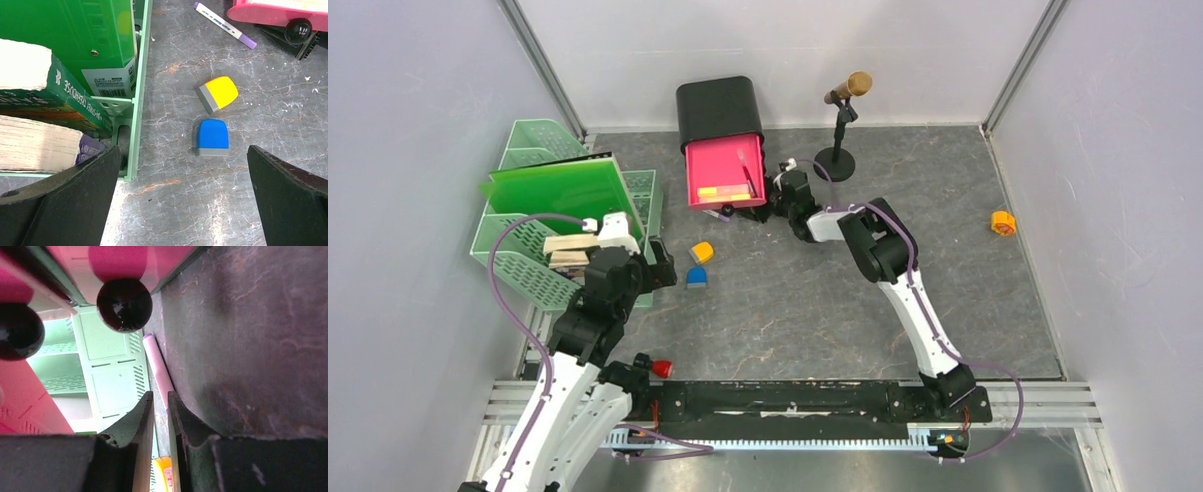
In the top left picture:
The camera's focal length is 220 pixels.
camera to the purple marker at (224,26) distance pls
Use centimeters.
~35.5 centimeters
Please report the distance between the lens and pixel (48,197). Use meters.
~0.077 meters
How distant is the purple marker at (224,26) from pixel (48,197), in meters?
~0.361 meters
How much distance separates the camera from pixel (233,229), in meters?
~0.299 meters
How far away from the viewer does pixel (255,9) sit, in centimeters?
~23.4 centimeters
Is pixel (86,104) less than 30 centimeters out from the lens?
yes
